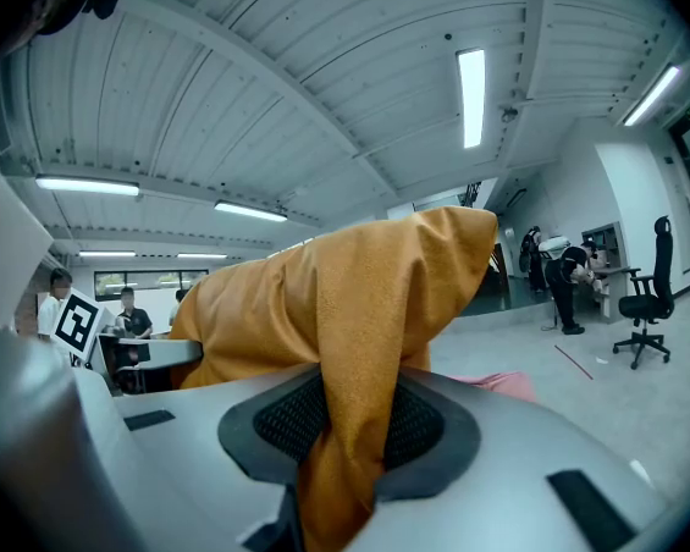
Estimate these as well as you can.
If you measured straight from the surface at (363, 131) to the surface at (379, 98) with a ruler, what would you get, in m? 0.455 meters.
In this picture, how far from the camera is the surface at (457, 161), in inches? 95.4 inches.
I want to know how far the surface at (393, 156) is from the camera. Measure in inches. 89.2 inches.
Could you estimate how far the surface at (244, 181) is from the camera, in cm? 223.8 centimeters.
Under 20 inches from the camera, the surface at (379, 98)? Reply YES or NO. NO.
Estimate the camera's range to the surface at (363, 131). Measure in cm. 174.8 centimeters.
